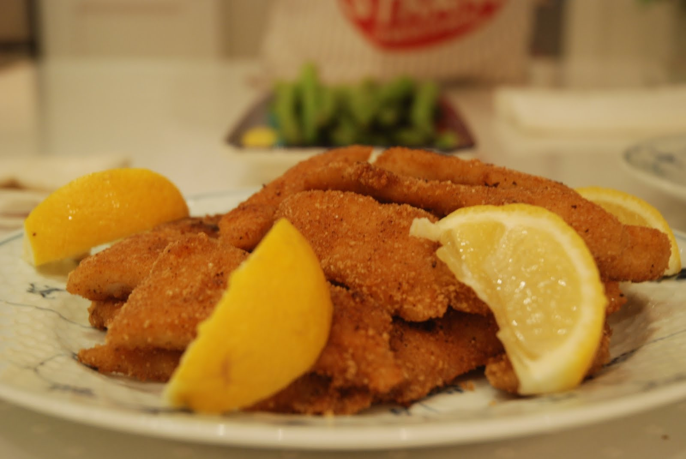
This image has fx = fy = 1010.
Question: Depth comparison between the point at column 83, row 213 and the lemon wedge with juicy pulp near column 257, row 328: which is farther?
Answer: the point at column 83, row 213

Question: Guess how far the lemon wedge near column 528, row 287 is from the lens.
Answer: 33.3 cm

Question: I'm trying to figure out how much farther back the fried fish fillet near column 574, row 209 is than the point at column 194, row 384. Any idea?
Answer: 7.8 cm

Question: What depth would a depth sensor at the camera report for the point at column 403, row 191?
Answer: 39.0 cm

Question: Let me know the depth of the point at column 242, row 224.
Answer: 38.7 cm

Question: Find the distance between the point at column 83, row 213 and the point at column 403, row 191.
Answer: 13.6 cm

